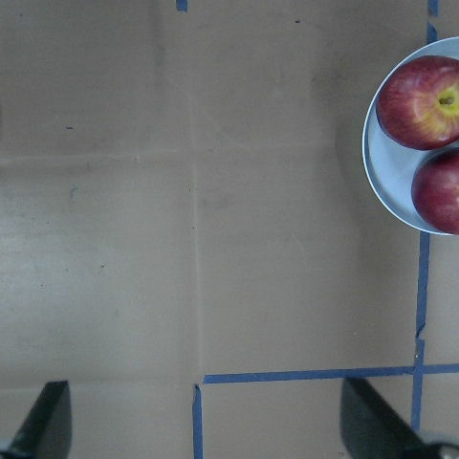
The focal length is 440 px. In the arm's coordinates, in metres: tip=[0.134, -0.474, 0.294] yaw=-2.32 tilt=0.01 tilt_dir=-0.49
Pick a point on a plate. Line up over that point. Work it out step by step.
Plate: pixel (390, 163)
Going straight down, the gripper lands at: (185, 261)
Error right in the image ≈ 0.202 m
Error up in the image ≈ 0.094 m
Image right, in the arm's axes = (cos(yaw), sin(yaw)) = (cos(-2.32), sin(-2.32)) = (-0.681, -0.732)
Image up, in the arm's axes = (-sin(yaw), cos(yaw)) = (0.732, -0.681)
Move = error right × image right + error up × image up = 0.202 × (-0.681, -0.732) + 0.094 × (0.732, -0.681) = (-0.069, -0.212) m
Target = tip + move = (0.134, -0.474) + (-0.069, -0.212) = (0.065, -0.686) m
Length of the move = √((-0.069)² + (-0.212)²) = 0.223 m
Lined up already (within 0.02 m)? 0.223 ≥ 0.02, so no
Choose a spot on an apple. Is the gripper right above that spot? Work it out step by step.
Apple: pixel (426, 99)
Going straight down, the gripper lands at: (185, 261)
Error right in the image ≈ 0.197 m
Error up in the image ≈ 0.141 m
Image right, in the arm's axes = (cos(yaw), sin(yaw)) = (cos(-2.32), sin(-2.32)) = (-0.681, -0.732)
Image up, in the arm's axes = (-sin(yaw), cos(yaw)) = (0.732, -0.681)
Move = error right × image right + error up × image up = 0.197 × (-0.681, -0.732) + 0.141 × (0.732, -0.681) = (-0.031, -0.240) m
Target = tip + move = (0.134, -0.474) + (-0.031, -0.240) = (0.103, -0.714) m
Length of the move = √((-0.031)² + (-0.240)²) = 0.242 m
Lined up (within 0.02 m)? 0.242 ≥ 0.02, so no
